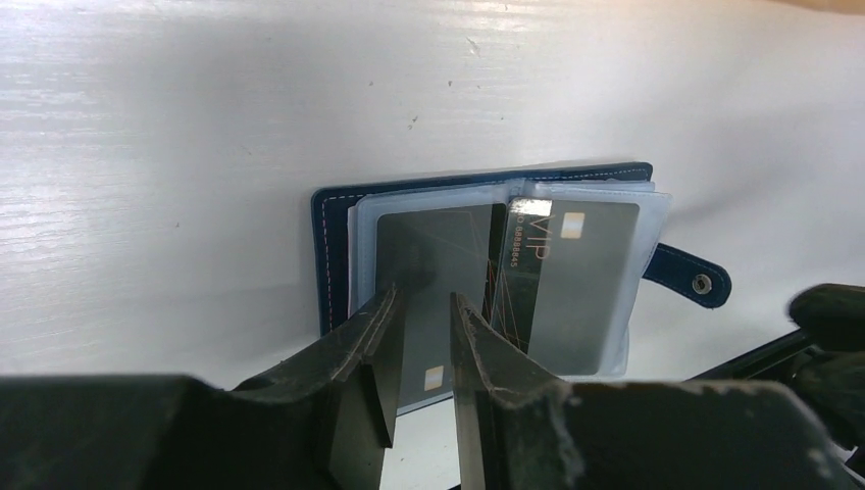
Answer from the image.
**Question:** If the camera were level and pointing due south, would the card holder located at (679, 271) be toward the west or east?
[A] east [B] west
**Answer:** [B] west

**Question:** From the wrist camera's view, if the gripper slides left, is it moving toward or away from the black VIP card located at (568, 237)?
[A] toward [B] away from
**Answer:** [B] away from

